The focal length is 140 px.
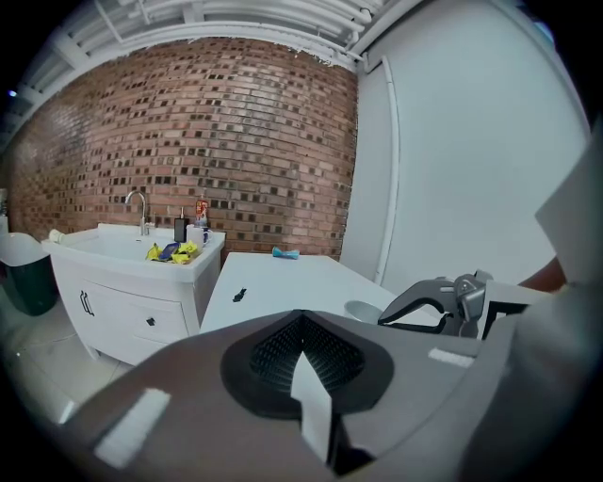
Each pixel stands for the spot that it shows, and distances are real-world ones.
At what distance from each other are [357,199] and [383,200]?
0.782ft

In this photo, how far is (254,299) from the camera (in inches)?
13.55

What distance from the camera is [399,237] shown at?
0.641m

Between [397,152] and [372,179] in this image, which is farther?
[372,179]

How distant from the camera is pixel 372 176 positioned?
31.95 inches

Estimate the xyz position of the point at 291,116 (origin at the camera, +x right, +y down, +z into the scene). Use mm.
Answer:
(-66, -834, 774)

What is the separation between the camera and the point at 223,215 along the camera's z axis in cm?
77.7

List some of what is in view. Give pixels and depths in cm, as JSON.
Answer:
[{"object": "cup", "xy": [364, 311], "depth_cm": 23.2}]

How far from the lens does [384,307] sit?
0.374m

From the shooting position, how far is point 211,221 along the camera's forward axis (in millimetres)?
760

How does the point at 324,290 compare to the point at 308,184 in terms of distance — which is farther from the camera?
the point at 308,184

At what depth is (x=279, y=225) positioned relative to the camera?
2.948ft

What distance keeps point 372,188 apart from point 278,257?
71.1 cm

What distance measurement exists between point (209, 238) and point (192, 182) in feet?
1.174

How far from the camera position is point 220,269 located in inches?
32.60

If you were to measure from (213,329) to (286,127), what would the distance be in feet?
3.510

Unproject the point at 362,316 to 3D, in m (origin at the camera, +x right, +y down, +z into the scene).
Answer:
(0.111, 0.140, 0.229)

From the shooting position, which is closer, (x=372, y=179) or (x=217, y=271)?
(x=217, y=271)
